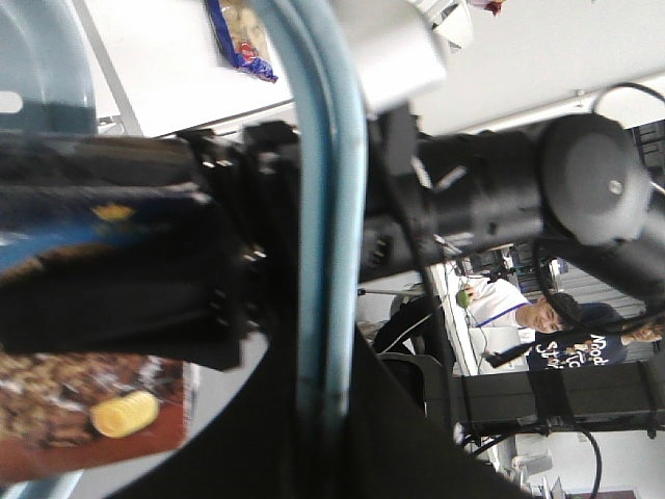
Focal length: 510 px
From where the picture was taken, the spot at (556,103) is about 133.0 cm away.
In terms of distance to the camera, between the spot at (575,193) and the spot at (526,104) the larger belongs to the spot at (526,104).
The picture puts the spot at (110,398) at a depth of 18.9 cm.
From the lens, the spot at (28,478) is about 18.9 cm away.
